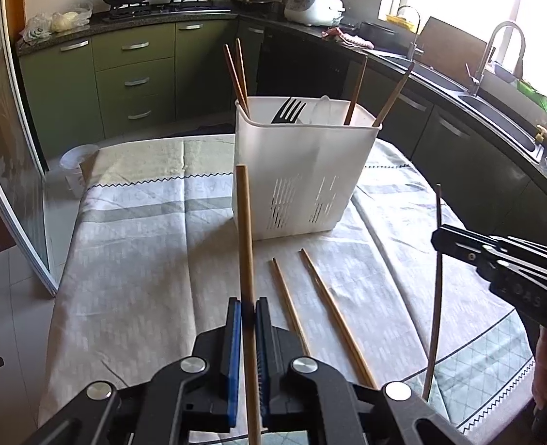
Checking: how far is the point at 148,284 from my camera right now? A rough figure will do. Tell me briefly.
Close to 12 inches.

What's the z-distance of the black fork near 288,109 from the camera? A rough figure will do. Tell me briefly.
12 inches.

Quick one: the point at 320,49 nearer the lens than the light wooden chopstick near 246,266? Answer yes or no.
no

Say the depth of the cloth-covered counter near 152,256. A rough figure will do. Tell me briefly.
Maybe 13 inches.

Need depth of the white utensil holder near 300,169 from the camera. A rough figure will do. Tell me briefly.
Depth: 12 inches.

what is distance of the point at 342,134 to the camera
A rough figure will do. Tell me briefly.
11 inches, roughly.

